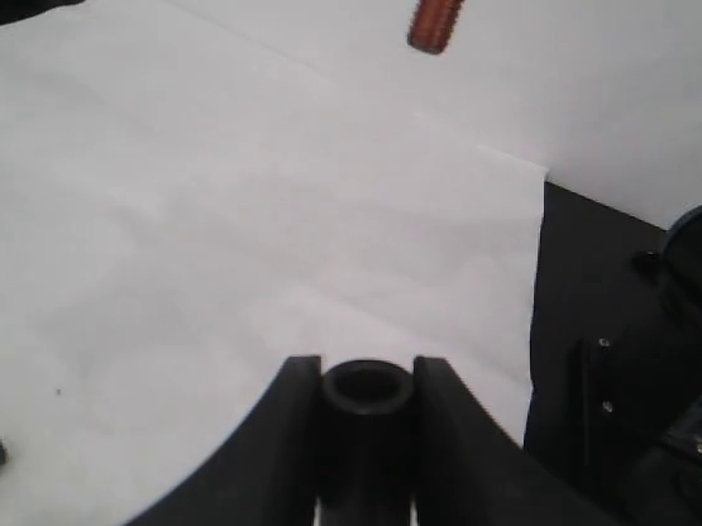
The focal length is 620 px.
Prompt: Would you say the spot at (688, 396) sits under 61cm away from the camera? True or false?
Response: True.

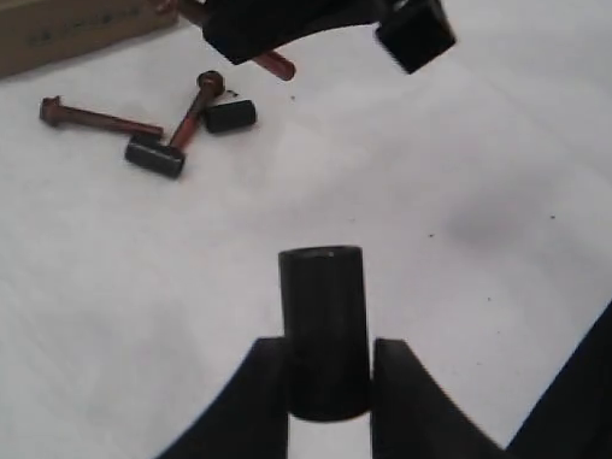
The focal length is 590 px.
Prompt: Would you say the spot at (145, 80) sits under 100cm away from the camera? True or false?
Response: True.

